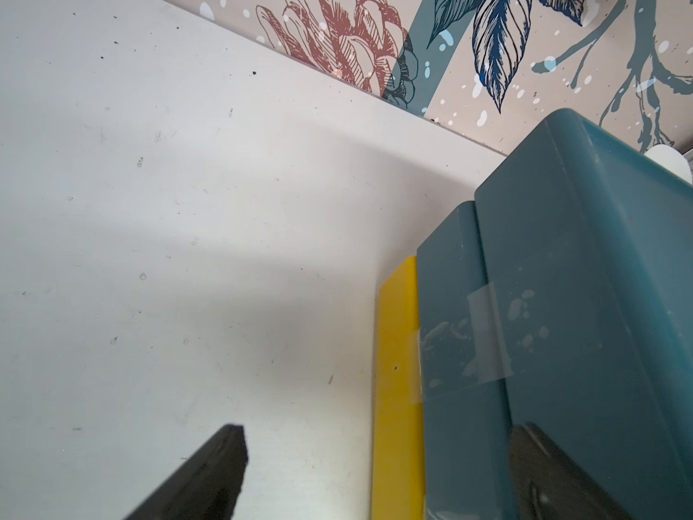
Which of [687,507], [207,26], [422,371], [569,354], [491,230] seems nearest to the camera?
[687,507]

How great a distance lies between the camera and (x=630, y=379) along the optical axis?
97 millimetres

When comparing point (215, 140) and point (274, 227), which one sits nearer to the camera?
point (274, 227)

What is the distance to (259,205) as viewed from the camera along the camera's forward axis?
13.27 inches

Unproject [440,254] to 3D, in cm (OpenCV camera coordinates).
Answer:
(7.0, -0.4, 22.6)

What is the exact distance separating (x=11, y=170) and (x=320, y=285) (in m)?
0.253

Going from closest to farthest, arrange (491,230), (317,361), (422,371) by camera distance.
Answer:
(491,230)
(422,371)
(317,361)

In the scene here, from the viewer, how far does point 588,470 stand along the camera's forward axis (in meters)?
0.103

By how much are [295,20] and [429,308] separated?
1.526ft

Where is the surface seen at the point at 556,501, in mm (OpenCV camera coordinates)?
(50, 53, 69)

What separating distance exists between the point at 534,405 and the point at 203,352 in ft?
0.750

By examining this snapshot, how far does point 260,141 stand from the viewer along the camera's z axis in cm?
37.8

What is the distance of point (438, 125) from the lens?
0.580 meters

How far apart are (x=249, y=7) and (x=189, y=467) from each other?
55.8cm

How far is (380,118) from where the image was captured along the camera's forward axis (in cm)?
49.0

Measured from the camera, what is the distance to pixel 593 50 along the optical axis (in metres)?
0.479

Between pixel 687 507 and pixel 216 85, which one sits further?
pixel 216 85

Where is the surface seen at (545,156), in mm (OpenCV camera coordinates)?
(103, -50, 151)

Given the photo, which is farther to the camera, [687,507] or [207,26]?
[207,26]

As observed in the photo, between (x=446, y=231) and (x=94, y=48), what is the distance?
0.406 metres

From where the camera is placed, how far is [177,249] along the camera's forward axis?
0.940 feet

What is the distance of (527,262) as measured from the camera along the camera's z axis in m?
0.150

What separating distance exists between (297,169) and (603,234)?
1.050 ft
